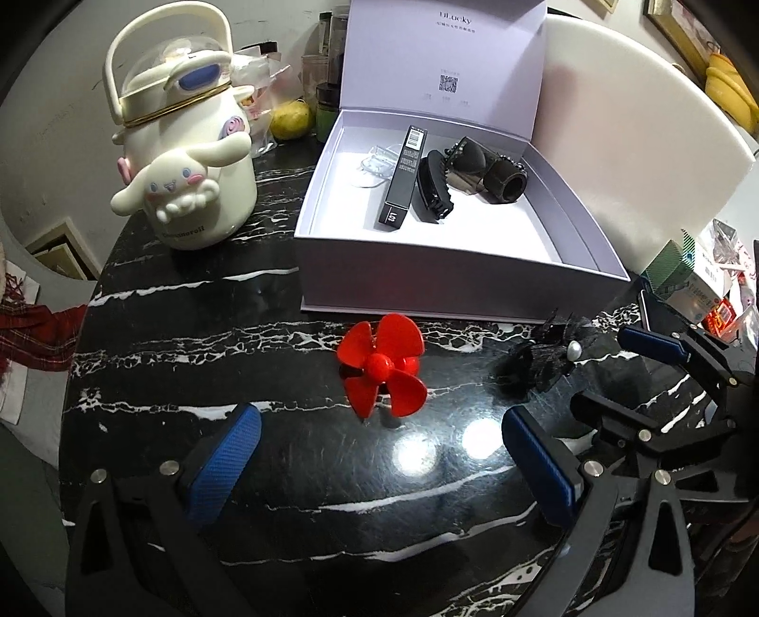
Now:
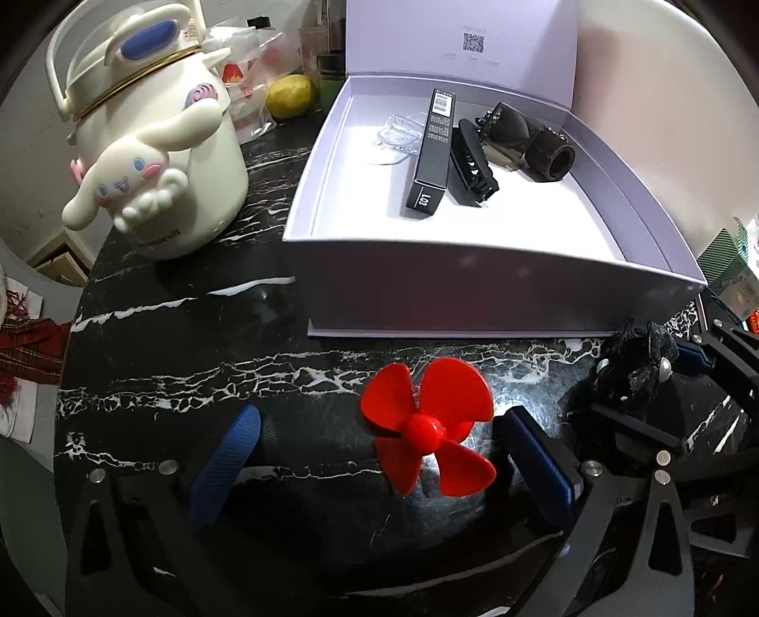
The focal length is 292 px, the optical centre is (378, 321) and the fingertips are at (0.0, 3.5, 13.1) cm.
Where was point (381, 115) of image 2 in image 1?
[365, 145]
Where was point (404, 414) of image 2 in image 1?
[366, 355]
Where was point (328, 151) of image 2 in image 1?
[323, 173]
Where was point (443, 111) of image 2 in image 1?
[414, 145]
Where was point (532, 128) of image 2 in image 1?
[489, 159]
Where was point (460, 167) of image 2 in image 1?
[424, 192]
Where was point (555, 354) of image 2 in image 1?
[489, 333]
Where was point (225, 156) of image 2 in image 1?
[243, 173]
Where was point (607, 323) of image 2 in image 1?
[538, 313]
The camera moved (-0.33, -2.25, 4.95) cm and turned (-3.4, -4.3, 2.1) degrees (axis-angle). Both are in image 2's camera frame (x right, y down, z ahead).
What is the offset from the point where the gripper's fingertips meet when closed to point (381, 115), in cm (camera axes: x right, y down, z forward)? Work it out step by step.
In image 1: (365, 145)
Lens distortion: too large to triangulate
Depth ≈ 22.3 cm
Right of the camera ≈ 0.3 cm
Down from the camera ≈ -19.3 cm
Offset = (right, down, depth) − fingertips = (0.3, -19.3, 22.3) − (0.0, 3.5, 13.1) = (0.3, -22.8, 9.2) cm
Between the fingers? no
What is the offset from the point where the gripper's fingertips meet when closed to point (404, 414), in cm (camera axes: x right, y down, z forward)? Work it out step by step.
In image 1: (366, 355)
Lens distortion: small
Without the rotation = (366, 355) rotated by (3.4, 4.3, -2.1) degrees = (389, 338)
Disparity in y = 338 − 414 = -76 px
Pixels from centre = 338 − 321 = 17 px
Depth = (focal length × move down − pixels from centre × move ahead) ÷ disparity = (292 × (-2.25) − 17 × 4.95) ÷ (-76) = (-657 − 84.15) ÷ (-76) = -741.15 ÷ (-76) = 9.8 cm
Right of the camera = (x − centre x) × depth ÷ focal length = (404 − 378) × 9.8 ÷ 292 = 0.9 cm
Down from the camera = (y − centre y) × depth ÷ focal length = (414 − 321) × 9.8 ÷ 292 = 3.1 cm
Offset = (right, down, depth) − fingertips = (0.9, 3.1, 9.8) − (0.0, 3.5, 13.1) = (0.9, -0.4, -3.3) cm
Between the fingers? maybe
